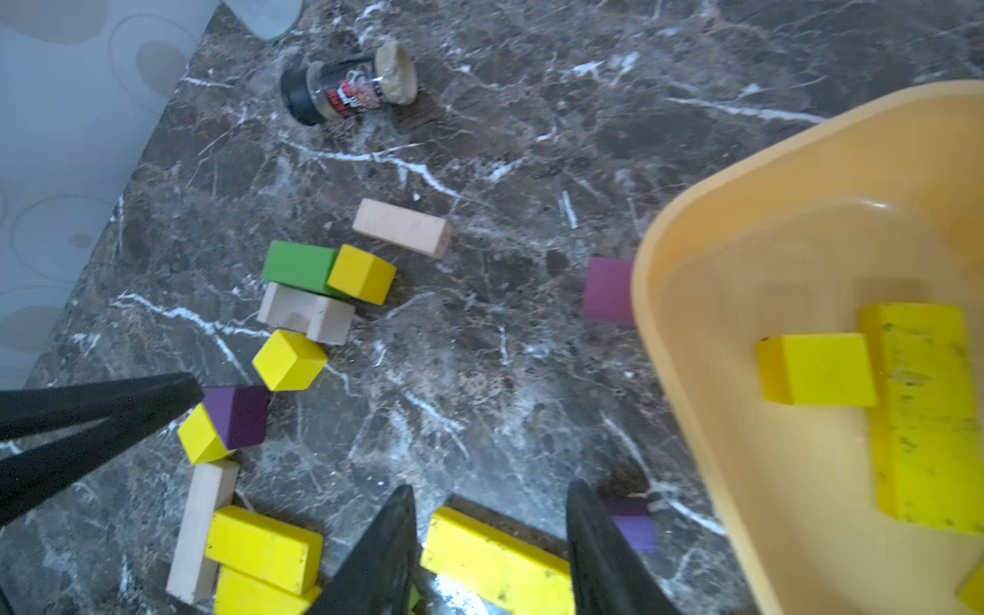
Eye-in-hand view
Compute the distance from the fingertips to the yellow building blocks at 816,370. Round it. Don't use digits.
Sixteen centimetres.
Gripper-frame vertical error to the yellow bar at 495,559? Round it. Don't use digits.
Twelve centimetres down.
